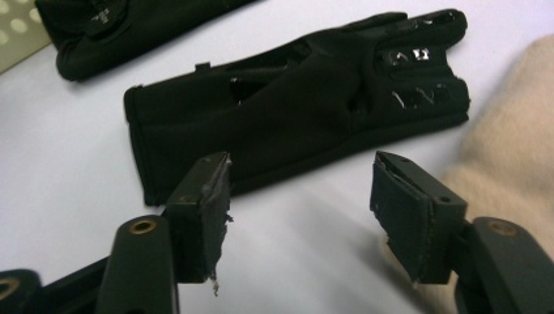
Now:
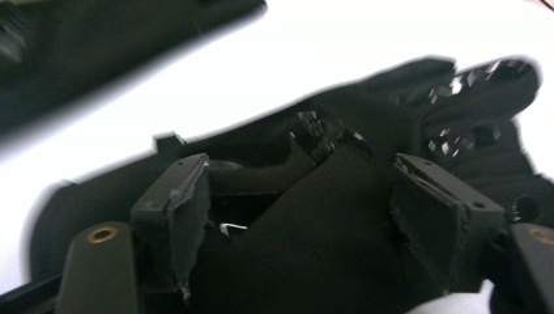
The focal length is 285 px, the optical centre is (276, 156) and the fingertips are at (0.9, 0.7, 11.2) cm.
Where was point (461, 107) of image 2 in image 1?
[406, 39]
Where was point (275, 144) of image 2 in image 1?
[276, 60]
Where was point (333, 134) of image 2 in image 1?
[316, 54]
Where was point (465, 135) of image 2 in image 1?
[406, 54]
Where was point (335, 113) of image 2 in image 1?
[318, 44]
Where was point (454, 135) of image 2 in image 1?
[397, 53]
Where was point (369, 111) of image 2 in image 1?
[340, 39]
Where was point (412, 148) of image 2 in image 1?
[369, 60]
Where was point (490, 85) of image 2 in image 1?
[430, 26]
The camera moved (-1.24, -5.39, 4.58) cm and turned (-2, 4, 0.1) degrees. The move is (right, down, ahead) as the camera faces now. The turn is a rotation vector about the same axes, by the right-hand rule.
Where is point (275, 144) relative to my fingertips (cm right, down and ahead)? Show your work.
In image 1: (276, 60)
Lens distortion: small
Without the rotation = (276, 60) rotated by (2, -4, -0.1) degrees = (256, 49)
Shift in y = 49 - 144 = -95 px
Pixels from centre = 49 - 156 = -107 px
Depth = (focal length * move down - pixels from centre * move ahead) / shift = (285 * (-5.39) - (-107) * 4.58) / (-95) = (-1536.15 - (-490.06)) / (-95) = -1046.09 / (-95) = 11.0 cm
Right of the camera = (x - centre x) * depth / focal length = (275 - 276) * 11.0 / 285 = 0.0 cm
Down from the camera = (y - centre y) * depth / focal length = (144 - 156) * 11.0 / 285 = -0.5 cm
Offset = (right, down, depth) - fingertips = (0.0, -0.5, 11.0) - (0.9, 0.7, 11.2) = (-0.9, -1.2, -0.2) cm
Would closing now pinch that exact spot? maybe
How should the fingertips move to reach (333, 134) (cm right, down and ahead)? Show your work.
In image 1: (316, 54)
Lens distortion: small
Without the rotation = (316, 54) rotated by (2, -4, -0.1) degrees = (296, 43)
Shift in y = 43 - 134 = -91 px
Pixels from centre = 43 - 156 = -113 px
Depth = (focal length * move down - pixels from centre * move ahead) / shift = (285 * (-5.39) - (-113) * 4.58) / (-91) = (-1536.15 - (-517.54)) / (-91) = -1018.61 / (-91) = 11.2 cm
Right of the camera = (x - centre x) * depth / focal length = (333 - 276) * 11.2 / 285 = 2.2 cm
Down from the camera = (y - centre y) * depth / focal length = (134 - 156) * 11.2 / 285 = -0.9 cm
Offset = (right, down, depth) - fingertips = (2.2, -0.9, 11.2) - (0.9, 0.7, 11.2) = (1.3, -1.6, 0.0) cm
Would closing now pinch that exact spot? maybe
